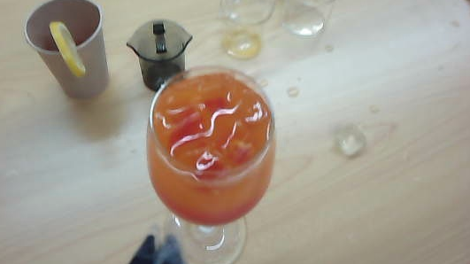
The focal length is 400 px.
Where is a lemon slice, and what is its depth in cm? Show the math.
Location: (61, 34)
Opposite edges: (54, 21), (81, 76)
Span in pixels = √((81 - 54)² + (76 - 21)²) = 61 px
True span ≈ 5.2 cm
Distance = focal length · true span / span in pixels = 400 · 5.2 / 61 = 34.1 cm
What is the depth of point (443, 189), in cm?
39.1
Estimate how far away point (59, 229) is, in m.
0.370
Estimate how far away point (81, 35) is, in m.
0.439
